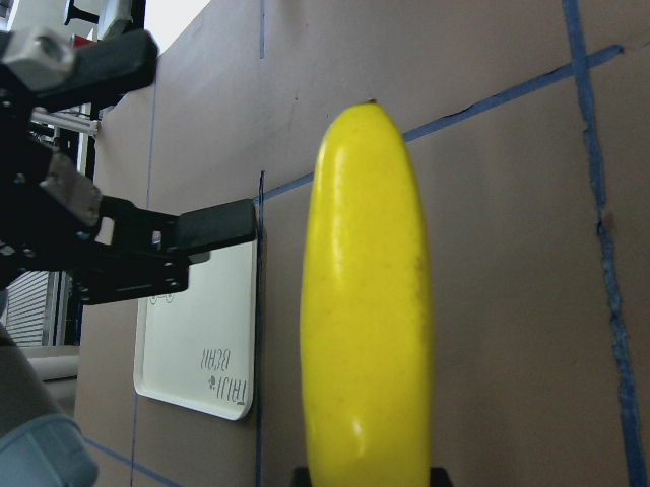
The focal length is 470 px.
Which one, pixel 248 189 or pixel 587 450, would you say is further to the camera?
pixel 248 189

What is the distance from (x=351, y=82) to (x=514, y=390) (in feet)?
1.145

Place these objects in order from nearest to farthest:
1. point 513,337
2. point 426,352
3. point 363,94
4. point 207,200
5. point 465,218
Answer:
1. point 426,352
2. point 513,337
3. point 465,218
4. point 363,94
5. point 207,200

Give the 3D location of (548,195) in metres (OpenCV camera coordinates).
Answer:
(0.159, -0.033, 0.336)

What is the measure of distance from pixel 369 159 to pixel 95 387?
109.6 centimetres

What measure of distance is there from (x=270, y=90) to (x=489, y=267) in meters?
0.408

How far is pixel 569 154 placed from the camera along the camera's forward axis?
1.077ft

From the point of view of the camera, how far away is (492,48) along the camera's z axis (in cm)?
38.6

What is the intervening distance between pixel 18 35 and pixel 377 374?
21.5cm

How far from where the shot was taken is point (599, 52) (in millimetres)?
321

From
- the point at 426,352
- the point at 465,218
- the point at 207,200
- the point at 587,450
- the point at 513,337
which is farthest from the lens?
the point at 207,200

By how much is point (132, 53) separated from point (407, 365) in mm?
192

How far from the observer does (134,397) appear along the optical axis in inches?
34.03

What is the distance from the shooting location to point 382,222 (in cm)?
13.1

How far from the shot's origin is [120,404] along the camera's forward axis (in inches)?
35.96

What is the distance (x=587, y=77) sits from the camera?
325mm

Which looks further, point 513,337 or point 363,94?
point 363,94

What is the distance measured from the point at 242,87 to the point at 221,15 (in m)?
0.179

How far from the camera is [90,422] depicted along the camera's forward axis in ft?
3.385

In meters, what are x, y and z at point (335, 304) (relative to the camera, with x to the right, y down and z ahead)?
(0.003, 0.017, 0.127)

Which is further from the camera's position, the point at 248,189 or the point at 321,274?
the point at 248,189

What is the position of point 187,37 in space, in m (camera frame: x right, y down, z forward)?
(-0.262, -0.388, 0.886)

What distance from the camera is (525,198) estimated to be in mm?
349
